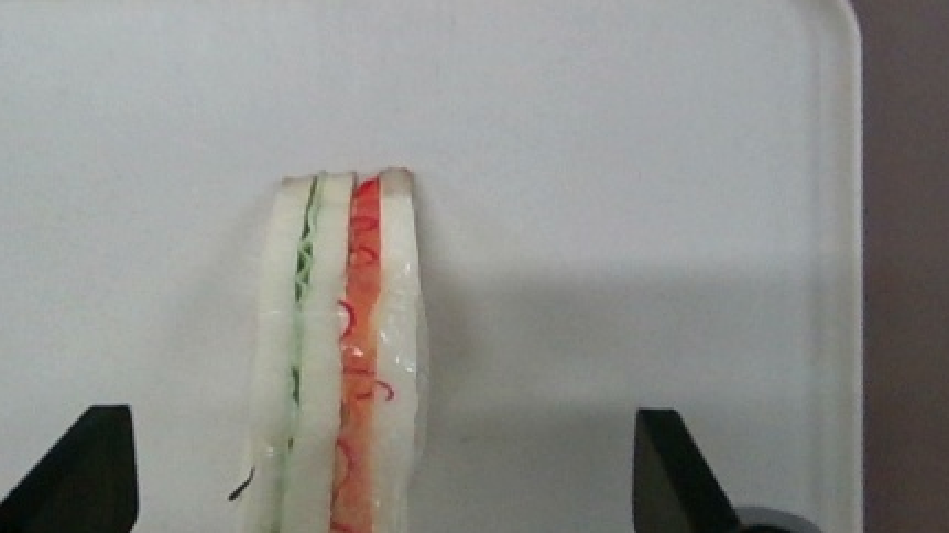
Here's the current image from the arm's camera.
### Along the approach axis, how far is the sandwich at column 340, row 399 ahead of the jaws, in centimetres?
About 7.8 cm.

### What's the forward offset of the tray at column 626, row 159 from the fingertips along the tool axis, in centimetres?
About 15.3 cm.

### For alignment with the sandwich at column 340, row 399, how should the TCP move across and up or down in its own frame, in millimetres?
Left: 21 mm / down: 33 mm.

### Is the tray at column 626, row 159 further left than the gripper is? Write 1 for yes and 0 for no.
0

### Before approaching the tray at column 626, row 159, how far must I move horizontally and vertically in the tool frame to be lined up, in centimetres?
Right: 7.5 cm / up: 2.3 cm.

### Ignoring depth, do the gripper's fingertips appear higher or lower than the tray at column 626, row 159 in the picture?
Lower.

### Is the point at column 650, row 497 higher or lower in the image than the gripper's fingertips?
Lower.

